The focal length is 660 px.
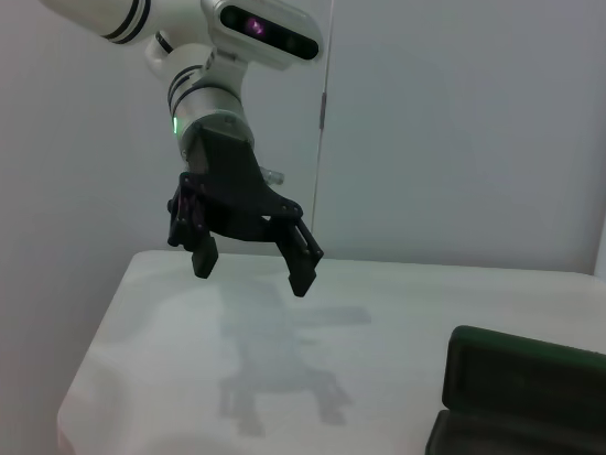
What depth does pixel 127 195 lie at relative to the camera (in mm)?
808

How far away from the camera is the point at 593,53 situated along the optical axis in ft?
2.711

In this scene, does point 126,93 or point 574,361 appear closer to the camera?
point 574,361

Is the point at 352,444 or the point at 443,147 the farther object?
the point at 443,147

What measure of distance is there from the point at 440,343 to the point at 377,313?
0.080 m

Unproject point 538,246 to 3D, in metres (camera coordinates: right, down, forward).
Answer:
(0.319, 0.025, 0.906)

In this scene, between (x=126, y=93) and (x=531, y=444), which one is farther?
(x=126, y=93)

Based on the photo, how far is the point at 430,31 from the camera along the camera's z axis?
2.587ft

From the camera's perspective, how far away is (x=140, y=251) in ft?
2.719

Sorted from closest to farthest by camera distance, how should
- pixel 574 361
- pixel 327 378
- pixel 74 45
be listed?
pixel 574 361 < pixel 327 378 < pixel 74 45

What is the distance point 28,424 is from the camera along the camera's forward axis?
0.887 meters

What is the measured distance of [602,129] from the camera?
86.1 cm

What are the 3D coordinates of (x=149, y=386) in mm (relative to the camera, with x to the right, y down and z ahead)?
(-116, 120, 507)

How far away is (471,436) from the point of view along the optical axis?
1.474 ft

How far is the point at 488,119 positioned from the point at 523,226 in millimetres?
159

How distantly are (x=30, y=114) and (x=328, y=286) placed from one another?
39.0cm

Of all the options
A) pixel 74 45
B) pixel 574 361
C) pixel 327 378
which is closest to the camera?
pixel 574 361

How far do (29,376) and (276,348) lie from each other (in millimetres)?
436

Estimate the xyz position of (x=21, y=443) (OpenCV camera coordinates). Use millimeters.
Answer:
(-373, 286, 895)

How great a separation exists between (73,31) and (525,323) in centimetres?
58.2

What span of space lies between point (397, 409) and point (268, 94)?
16.63 inches

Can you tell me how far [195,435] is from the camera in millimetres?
454

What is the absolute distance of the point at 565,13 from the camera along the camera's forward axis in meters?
0.804
